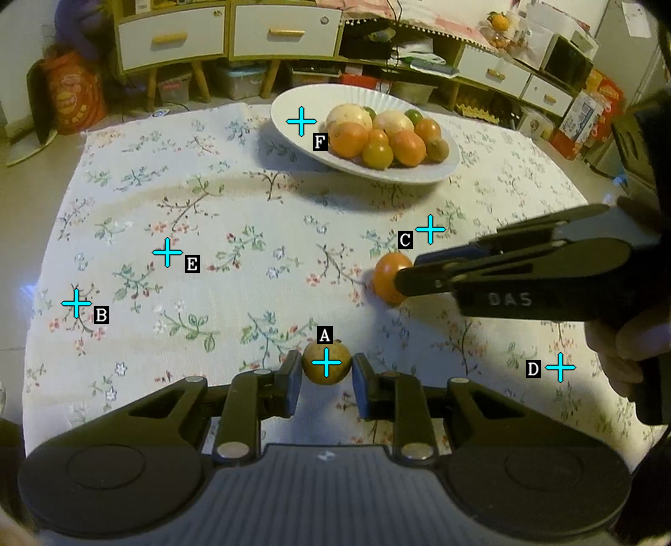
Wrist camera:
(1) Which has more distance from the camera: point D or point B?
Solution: Point D lies farther out.
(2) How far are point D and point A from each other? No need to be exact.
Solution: Roughly 22 centimeters in a straight line.
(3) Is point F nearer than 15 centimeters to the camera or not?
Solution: no
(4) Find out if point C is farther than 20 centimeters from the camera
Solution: yes
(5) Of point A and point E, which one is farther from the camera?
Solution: Point E is the farther one.
